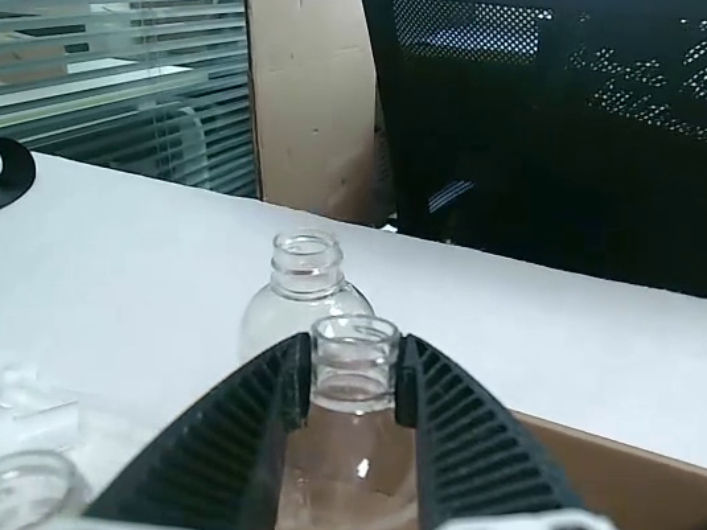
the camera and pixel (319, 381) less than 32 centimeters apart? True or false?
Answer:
true
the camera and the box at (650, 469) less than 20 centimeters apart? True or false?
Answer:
true
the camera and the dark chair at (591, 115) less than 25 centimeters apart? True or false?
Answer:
false
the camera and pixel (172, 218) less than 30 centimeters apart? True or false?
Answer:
false
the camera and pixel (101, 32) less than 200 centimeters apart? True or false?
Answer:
true
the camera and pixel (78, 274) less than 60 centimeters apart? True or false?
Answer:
true
